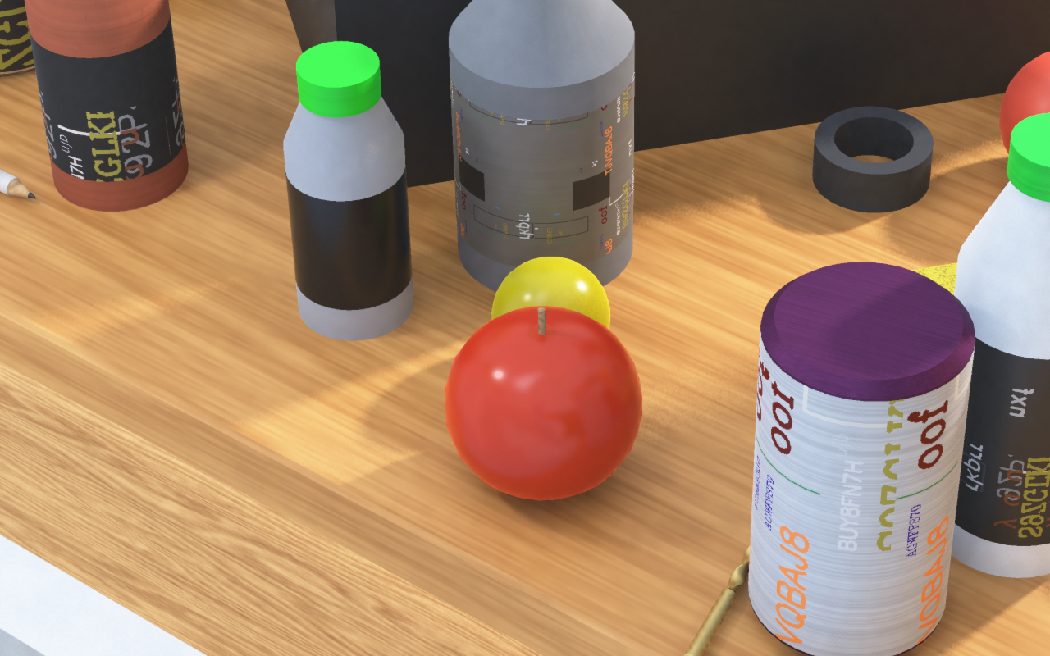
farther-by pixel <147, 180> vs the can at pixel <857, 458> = 0.259 m.
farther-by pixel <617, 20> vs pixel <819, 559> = 0.139 m.
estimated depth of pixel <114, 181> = 1.068 m.
